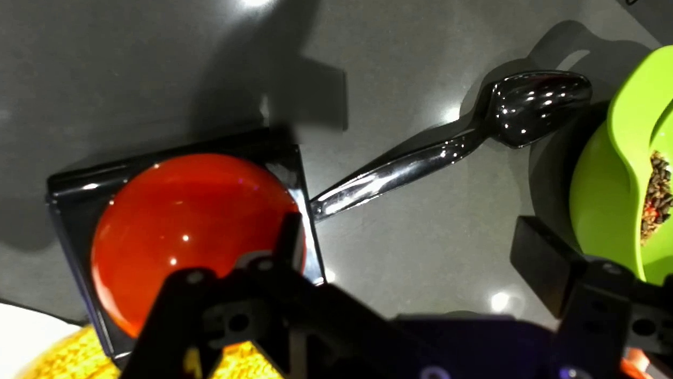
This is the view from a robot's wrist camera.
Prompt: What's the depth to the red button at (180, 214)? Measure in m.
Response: 0.154 m.

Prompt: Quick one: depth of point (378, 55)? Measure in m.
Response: 0.276 m.

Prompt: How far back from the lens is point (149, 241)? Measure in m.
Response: 0.151 m.

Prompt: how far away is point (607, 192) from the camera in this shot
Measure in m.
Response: 0.283 m.

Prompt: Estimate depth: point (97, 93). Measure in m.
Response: 0.226 m.

